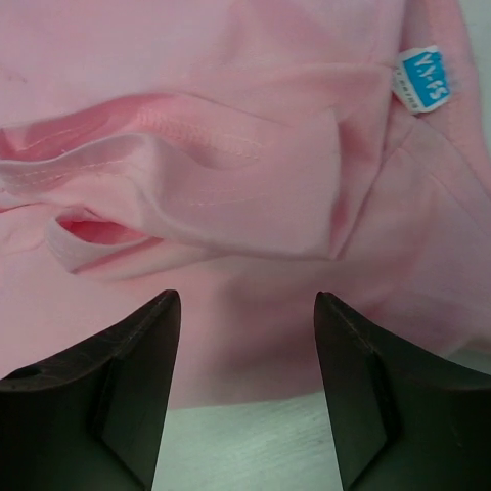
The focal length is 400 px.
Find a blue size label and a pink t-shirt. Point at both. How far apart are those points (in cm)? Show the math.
Blue size label: at (420, 86), depth ≈ 15.3 cm
Pink t-shirt: at (221, 152), depth ≈ 17.1 cm
Difference in the image plane ≈ 8.1 cm
Depth difference = 17.1 − 15.3 = 1.8 cm
Total distance = √(difference in the image plane² + depth difference²) = √(8.1² + 1.8²) = 8.3 cm
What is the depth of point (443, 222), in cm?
15.2
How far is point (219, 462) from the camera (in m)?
0.179
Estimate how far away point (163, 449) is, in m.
0.187
